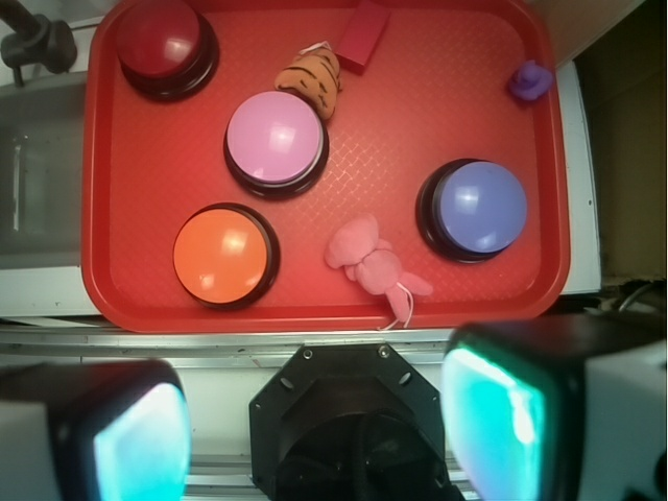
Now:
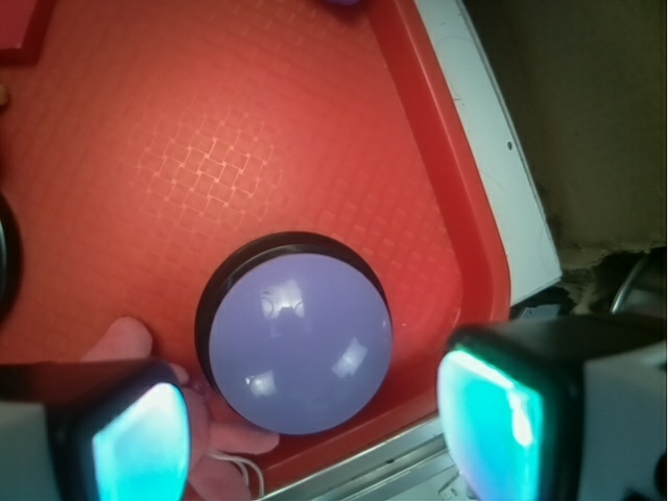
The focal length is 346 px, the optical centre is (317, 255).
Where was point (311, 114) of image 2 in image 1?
[488, 149]
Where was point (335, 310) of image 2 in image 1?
[480, 239]
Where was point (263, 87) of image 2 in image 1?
[468, 127]
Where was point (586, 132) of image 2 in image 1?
[635, 206]
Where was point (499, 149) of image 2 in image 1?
[583, 203]
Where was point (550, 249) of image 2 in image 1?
[597, 271]
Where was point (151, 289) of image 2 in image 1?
[382, 205]
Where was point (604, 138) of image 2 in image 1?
[643, 211]
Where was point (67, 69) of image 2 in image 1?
[377, 86]
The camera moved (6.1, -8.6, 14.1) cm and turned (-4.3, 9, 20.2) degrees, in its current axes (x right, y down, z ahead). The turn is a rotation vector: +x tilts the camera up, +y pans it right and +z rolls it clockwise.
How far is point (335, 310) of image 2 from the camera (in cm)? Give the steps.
Match in image 1: (480, 239)
Lens distortion: small
Corrected for the turn = (480, 239) rotated by (4.3, -9, -20.2) degrees = (401, 171)
Parallax in y = 171 - 310 = -139 px
Pixels from centre = 171 - 255 = -84 px
Depth = (focal length · move down - pixels from centre · move ahead) / parallax = (346 · (-8.6) - (-84) · 14.1) / (-139) = (-2975.6 - (-1184.4)) / (-139) = -1791.2 / (-139) = 12.9 cm
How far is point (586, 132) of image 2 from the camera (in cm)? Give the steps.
Match in image 1: (635, 206)
Lens distortion: too large to triangulate
Depth by eye ≈ 15.9 cm
